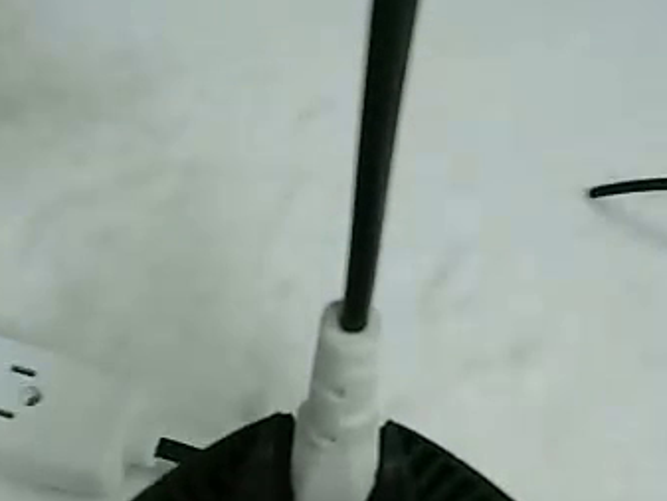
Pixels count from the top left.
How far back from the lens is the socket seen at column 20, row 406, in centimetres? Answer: 23 cm
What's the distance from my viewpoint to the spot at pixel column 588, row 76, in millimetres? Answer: 329 mm
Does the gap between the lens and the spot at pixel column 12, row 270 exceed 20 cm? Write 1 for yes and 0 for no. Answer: 1
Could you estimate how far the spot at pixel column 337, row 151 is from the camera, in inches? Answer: 12 in
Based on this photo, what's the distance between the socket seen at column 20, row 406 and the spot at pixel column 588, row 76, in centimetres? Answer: 22 cm
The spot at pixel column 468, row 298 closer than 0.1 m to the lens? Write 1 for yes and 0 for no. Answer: 0
